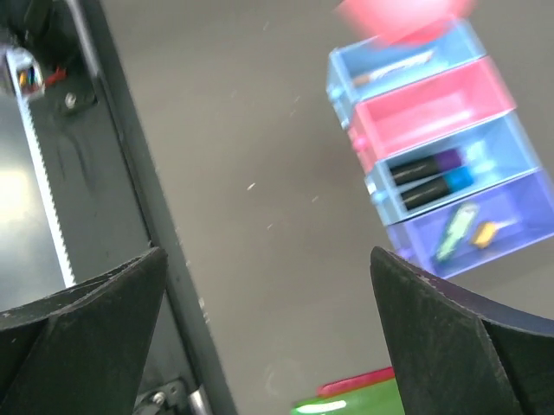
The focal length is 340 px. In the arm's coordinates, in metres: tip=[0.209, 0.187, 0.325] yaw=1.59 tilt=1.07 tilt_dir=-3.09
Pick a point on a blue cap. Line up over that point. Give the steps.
Blue cap: pixel (459, 179)
Where the gripper would land: (282, 271)
Error right in the image: about 0.230 m
Error up in the image: about 0.118 m
Image right, in the arm's axes = (cos(yaw), sin(yaw)) = (cos(1.59), sin(1.59)) = (-0.019, 1.000)
Image up, in the arm's axes = (-sin(yaw), cos(yaw)) = (-1.000, -0.019)
Move = error right * image right + error up * image up = 0.230 * (-0.019, 1.000) + 0.118 * (-1.000, -0.019) = (-0.122, 0.228) m
Target = tip + move = (0.209, 0.187) + (-0.122, 0.228) = (0.087, 0.415) m
Distance to move = sqrt((-0.122)^2 + 0.228^2) = 0.259 m
Lined up already (within 0.02 m)? 0.259 >= 0.02, so no
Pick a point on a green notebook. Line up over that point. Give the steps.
Green notebook: pixel (376, 399)
Where the gripper would land: (282, 271)
Error right in the image: about 0.116 m
Error up in the image: about -0.156 m
Image right, in the arm's axes = (cos(yaw), sin(yaw)) = (cos(1.59), sin(1.59)) = (-0.019, 1.000)
Image up, in the arm's axes = (-sin(yaw), cos(yaw)) = (-1.000, -0.019)
Move = error right * image right + error up * image up = 0.116 * (-0.019, 1.000) + (-0.156) * (-1.000, -0.019) = (0.154, 0.119) m
Target = tip + move = (0.209, 0.187) + (0.154, 0.119) = (0.363, 0.306) m
Distance to move = sqrt(0.154^2 + 0.119^2) = 0.195 m
Lined up already (within 0.02 m)? 0.195 >= 0.02, so no
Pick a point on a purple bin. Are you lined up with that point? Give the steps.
Purple bin: pixel (522, 202)
Where the gripper would land: (282, 271)
Error right in the image: about 0.302 m
Error up in the image: about 0.084 m
Image right, in the arm's axes = (cos(yaw), sin(yaw)) = (cos(1.59), sin(1.59)) = (-0.019, 1.000)
Image up, in the arm's axes = (-sin(yaw), cos(yaw)) = (-1.000, -0.019)
Move = error right * image right + error up * image up = 0.302 * (-0.019, 1.000) + 0.084 * (-1.000, -0.019) = (-0.090, 0.300) m
Target = tip + move = (0.209, 0.187) + (-0.090, 0.300) = (0.119, 0.487) m
Distance to move = sqrt((-0.090)^2 + 0.300^2) = 0.313 m
Lined up (within 0.02 m)? 0.313 >= 0.02, so no
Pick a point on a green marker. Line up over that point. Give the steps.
Green marker: pixel (464, 216)
Where the gripper would land: (282, 271)
Error right in the image: about 0.233 m
Error up in the image: about 0.069 m
Image right, in the arm's axes = (cos(yaw), sin(yaw)) = (cos(1.59), sin(1.59)) = (-0.019, 1.000)
Image up, in the arm's axes = (-sin(yaw), cos(yaw)) = (-1.000, -0.019)
Move = error right * image right + error up * image up = 0.233 * (-0.019, 1.000) + 0.069 * (-1.000, -0.019) = (-0.073, 0.232) m
Target = tip + move = (0.209, 0.187) + (-0.073, 0.232) = (0.136, 0.419) m
Distance to move = sqrt((-0.073)^2 + 0.232^2) = 0.243 m
Lined up already (within 0.02 m)? 0.243 >= 0.02, so no
